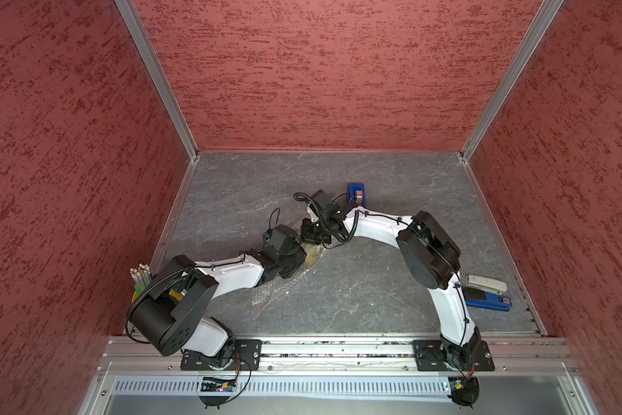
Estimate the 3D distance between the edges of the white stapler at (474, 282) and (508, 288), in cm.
9.2
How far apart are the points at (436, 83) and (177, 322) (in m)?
1.02
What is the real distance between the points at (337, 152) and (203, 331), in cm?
86.0
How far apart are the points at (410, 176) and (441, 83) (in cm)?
36.7
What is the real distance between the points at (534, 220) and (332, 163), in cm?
71.6
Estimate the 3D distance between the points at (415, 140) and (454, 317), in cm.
77.6
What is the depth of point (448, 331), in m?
0.64
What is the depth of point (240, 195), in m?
1.10
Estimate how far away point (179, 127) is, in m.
1.16
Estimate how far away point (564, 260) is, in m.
0.78
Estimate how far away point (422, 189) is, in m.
1.12
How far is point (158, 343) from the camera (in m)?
0.43
